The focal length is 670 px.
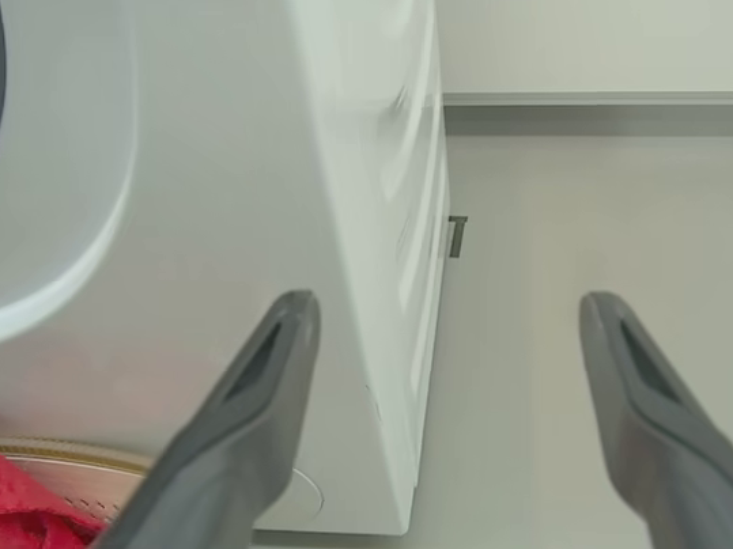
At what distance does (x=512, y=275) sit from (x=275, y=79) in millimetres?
527

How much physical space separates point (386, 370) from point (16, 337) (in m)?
0.213

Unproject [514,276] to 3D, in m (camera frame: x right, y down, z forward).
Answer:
(0.169, 0.002, 0.749)

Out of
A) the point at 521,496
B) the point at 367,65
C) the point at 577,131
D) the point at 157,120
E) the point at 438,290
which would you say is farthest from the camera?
the point at 577,131

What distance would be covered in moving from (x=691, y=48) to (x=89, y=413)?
80.6 centimetres

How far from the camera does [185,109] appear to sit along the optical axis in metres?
0.283

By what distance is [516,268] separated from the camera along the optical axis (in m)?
0.760

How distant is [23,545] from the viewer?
425mm

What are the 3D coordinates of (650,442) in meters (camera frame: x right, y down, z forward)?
(0.035, 0.021, 0.079)

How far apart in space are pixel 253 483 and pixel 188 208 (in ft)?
0.809

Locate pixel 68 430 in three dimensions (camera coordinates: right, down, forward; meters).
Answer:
(-0.192, 0.101, 0.439)

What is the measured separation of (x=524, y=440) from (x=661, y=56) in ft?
1.845

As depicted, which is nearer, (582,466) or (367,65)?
(367,65)

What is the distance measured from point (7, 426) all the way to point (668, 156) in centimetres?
84.4

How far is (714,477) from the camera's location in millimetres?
71

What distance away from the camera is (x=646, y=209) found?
814 mm

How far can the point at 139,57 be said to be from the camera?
27.1 cm

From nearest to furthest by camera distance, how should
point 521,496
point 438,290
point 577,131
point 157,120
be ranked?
1. point 157,120
2. point 521,496
3. point 438,290
4. point 577,131

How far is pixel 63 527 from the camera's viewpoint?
0.433 metres

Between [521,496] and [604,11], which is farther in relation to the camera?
[604,11]

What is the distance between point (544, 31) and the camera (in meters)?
0.852

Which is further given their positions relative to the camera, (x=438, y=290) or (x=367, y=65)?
(x=438, y=290)

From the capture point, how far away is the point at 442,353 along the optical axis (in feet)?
2.204
